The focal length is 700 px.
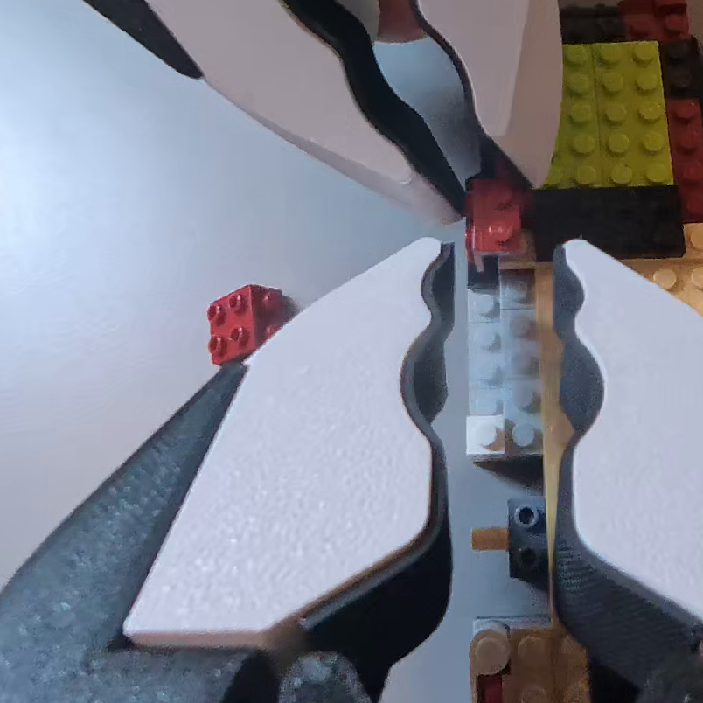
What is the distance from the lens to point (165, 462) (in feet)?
0.287

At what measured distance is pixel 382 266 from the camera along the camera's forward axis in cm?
11.8

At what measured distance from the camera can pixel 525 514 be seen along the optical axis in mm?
145

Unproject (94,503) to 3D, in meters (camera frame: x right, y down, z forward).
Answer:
(-0.025, 0.016, 0.084)

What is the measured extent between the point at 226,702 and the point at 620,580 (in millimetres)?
36

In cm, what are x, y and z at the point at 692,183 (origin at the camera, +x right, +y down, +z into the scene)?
(7.7, -3.7, 14.2)

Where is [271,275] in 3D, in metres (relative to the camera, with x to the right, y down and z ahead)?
(-0.017, -0.020, 0.187)

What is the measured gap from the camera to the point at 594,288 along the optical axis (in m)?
0.105

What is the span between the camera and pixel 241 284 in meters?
0.188

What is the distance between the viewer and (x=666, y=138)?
14.5 centimetres

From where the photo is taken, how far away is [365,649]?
0.074 m

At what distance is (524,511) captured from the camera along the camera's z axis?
0.145 m

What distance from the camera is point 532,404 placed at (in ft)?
0.475
